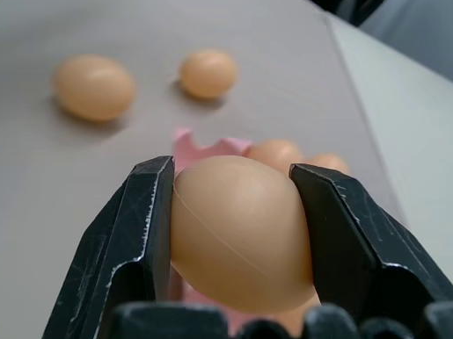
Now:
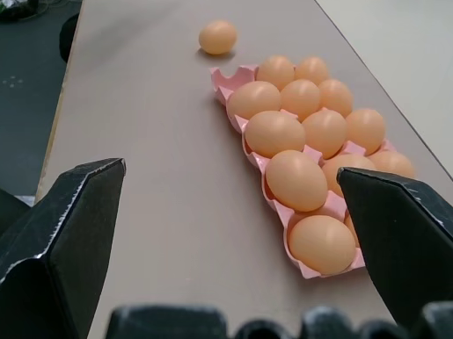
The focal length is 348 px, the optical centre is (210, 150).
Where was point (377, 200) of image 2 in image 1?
on the gripper
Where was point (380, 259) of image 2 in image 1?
on the gripper
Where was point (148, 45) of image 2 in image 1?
[103, 50]
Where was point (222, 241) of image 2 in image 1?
out of view
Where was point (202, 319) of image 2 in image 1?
on the gripper
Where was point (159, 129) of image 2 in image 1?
[50, 216]
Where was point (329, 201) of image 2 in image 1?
out of view
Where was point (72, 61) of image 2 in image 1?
out of view
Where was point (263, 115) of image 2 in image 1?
hidden
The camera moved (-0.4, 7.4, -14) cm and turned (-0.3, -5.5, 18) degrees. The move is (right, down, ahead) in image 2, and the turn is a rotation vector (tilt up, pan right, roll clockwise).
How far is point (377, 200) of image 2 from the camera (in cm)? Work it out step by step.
Match in image 1: it moves with the camera, so can't triangulate
Estimated depth ~ 8.2 cm
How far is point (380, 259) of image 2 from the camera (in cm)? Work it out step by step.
Match in image 1: it moves with the camera, so can't triangulate
Estimated depth ~ 8.1 cm
